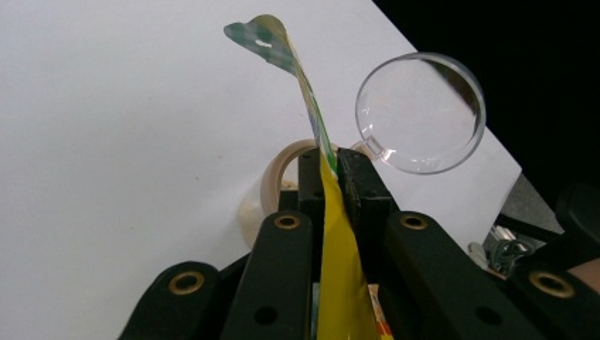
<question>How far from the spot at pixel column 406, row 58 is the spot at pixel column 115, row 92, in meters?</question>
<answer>0.247 m</answer>
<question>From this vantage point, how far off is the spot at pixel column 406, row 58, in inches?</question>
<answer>7.0 in</answer>
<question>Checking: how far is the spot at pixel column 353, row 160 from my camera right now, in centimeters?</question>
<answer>10.1 cm</answer>
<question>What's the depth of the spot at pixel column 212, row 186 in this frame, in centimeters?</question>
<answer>27.8 cm</answer>
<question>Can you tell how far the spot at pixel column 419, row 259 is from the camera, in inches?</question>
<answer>2.4 in</answer>
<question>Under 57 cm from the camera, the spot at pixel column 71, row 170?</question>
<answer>Yes</answer>
